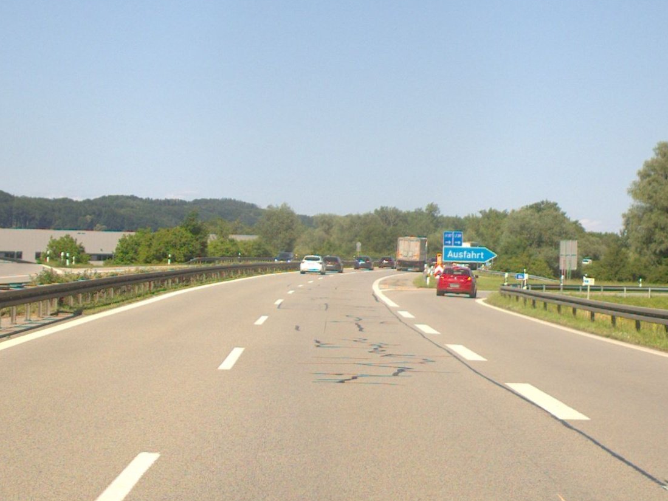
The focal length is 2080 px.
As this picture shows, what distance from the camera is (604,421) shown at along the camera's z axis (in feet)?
65.1

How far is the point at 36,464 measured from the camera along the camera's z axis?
14849 mm

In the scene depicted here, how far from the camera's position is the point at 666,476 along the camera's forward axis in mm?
14746

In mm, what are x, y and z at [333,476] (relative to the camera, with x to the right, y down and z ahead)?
(-3, 1559, 14437)

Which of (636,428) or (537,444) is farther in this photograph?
(636,428)

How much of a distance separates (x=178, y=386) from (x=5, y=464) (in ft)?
28.5

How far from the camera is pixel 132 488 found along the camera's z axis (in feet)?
44.0

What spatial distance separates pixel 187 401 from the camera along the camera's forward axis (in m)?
21.2

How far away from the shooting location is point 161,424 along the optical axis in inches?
722

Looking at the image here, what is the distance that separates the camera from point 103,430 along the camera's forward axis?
57.7 feet

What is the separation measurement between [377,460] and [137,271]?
148 feet

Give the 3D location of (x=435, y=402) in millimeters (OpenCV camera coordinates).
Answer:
(1067, 1590, 21828)

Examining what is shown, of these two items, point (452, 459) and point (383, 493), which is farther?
point (452, 459)

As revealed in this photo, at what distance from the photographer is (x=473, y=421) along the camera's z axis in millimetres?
19498

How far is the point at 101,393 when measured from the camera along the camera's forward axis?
21.9 m

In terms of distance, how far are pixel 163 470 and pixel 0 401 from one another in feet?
21.1

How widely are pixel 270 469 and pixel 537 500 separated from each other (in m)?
2.45

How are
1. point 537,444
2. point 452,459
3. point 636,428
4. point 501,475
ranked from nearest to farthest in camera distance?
point 501,475
point 452,459
point 537,444
point 636,428

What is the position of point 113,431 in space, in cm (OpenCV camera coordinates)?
(-186, 153, 1760)

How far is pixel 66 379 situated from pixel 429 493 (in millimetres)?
11323

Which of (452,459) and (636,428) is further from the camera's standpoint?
(636,428)

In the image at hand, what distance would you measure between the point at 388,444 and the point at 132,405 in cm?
408

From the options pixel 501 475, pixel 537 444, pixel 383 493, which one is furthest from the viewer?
pixel 537 444
